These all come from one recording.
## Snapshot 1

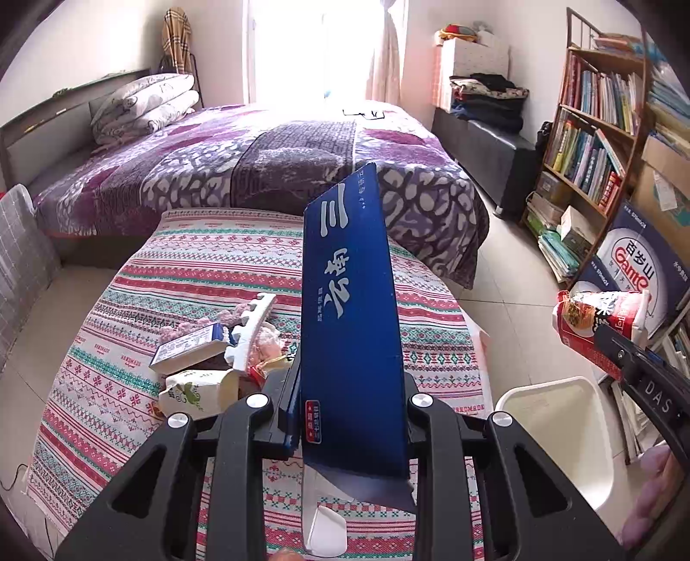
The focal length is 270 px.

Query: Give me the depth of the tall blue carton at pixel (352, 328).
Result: About 3.3in from the camera.
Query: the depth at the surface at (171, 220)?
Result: I'd say 19.2in.
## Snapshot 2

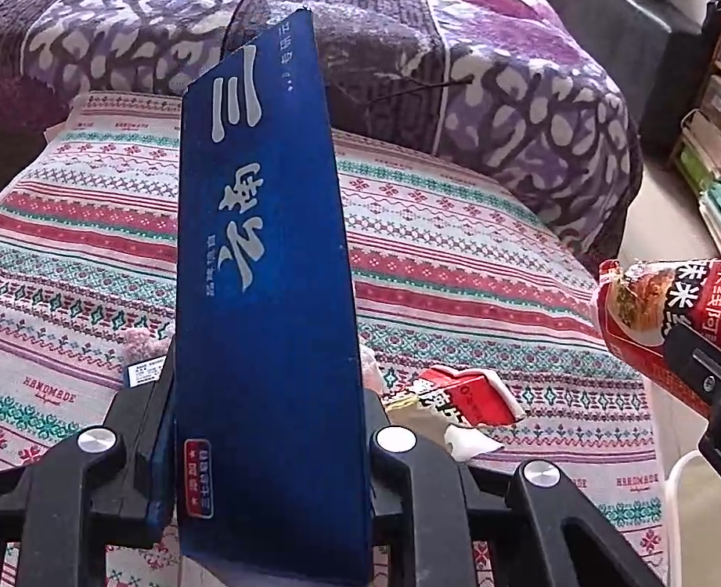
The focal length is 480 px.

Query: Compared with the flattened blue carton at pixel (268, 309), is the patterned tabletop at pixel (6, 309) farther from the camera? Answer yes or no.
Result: Yes
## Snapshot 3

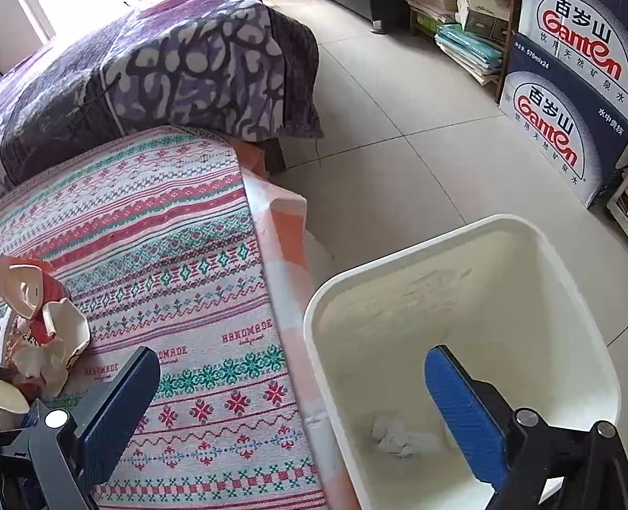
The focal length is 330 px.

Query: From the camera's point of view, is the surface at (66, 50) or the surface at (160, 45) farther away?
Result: The surface at (66, 50).
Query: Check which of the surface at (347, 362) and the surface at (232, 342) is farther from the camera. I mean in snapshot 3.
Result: It would be the surface at (347, 362).
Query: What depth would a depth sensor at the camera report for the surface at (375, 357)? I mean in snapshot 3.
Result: 15.8in, roughly.
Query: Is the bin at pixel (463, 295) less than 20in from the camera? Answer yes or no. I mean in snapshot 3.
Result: Yes
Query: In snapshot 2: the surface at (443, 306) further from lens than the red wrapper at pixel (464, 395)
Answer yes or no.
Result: Yes
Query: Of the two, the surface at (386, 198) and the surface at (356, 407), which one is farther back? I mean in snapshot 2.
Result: The surface at (386, 198), I'd say.
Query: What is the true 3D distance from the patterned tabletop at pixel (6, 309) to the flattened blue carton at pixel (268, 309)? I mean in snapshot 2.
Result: That's roughly 12.3in.
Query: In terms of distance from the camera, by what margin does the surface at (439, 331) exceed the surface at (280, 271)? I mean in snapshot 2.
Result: The surface at (439, 331) sits 10.7in further back.
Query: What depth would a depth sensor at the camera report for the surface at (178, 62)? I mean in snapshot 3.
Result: I'd estimate 15.3in.
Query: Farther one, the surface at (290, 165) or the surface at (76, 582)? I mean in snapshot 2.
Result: That's the surface at (290, 165).
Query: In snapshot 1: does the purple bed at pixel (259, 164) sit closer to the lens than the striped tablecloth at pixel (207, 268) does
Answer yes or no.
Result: No
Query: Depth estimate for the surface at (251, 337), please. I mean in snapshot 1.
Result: That's 10.1in.
